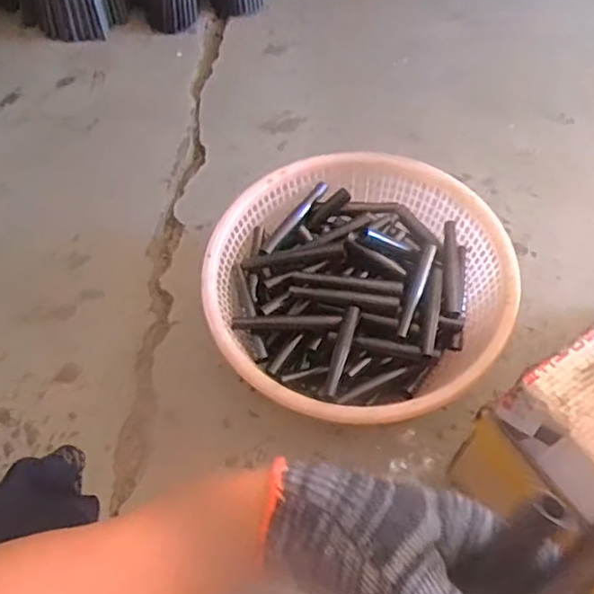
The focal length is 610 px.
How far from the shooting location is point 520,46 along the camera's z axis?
4.030 feet

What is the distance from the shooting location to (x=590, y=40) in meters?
1.239

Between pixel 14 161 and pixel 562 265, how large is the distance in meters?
0.964

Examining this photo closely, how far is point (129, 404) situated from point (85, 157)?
1.683ft

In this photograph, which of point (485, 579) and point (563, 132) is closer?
point (485, 579)

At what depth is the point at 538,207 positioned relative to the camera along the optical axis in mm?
1019

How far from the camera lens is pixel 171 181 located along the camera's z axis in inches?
41.69

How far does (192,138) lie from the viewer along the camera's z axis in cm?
109.1

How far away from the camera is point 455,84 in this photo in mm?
1157

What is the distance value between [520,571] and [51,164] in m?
1.101

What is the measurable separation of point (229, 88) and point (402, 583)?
3.492ft

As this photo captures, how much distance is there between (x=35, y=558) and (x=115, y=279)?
2.387ft

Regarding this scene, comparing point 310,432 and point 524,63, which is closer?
point 310,432

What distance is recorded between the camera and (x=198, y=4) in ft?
4.078

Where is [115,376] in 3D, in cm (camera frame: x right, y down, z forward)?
(-26.4, 11.8, 88.3)

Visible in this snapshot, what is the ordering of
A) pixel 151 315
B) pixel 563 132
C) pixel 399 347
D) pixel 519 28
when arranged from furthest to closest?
pixel 519 28 > pixel 563 132 > pixel 151 315 > pixel 399 347

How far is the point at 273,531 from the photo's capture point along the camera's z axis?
0.870ft

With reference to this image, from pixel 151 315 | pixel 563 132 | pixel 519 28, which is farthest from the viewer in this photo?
pixel 519 28

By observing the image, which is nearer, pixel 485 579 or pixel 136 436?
pixel 485 579

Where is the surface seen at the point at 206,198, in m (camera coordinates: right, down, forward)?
(-0.152, -0.161, 1.032)

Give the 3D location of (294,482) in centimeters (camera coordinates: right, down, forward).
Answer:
(-0.1, 8.4, 27.1)

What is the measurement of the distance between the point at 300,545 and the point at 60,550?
10.5cm

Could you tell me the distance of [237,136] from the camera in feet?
3.613
